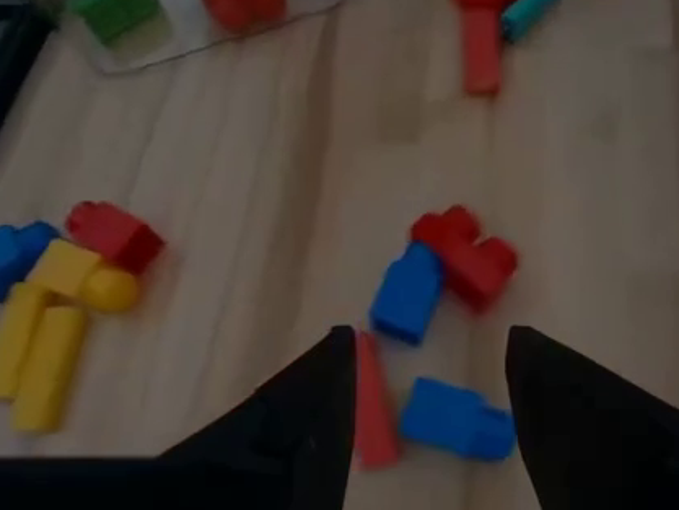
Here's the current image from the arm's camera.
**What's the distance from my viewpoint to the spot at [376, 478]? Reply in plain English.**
29 cm from the camera.

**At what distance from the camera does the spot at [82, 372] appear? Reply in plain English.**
The spot at [82, 372] sits about 35 cm away.

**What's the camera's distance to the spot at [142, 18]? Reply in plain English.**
Approximately 48 cm.

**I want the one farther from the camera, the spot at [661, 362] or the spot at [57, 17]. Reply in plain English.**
The spot at [57, 17], it's more distant.

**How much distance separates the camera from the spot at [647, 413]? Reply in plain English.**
The depth is 6 cm.

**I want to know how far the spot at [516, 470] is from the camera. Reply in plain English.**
The depth is 28 cm.

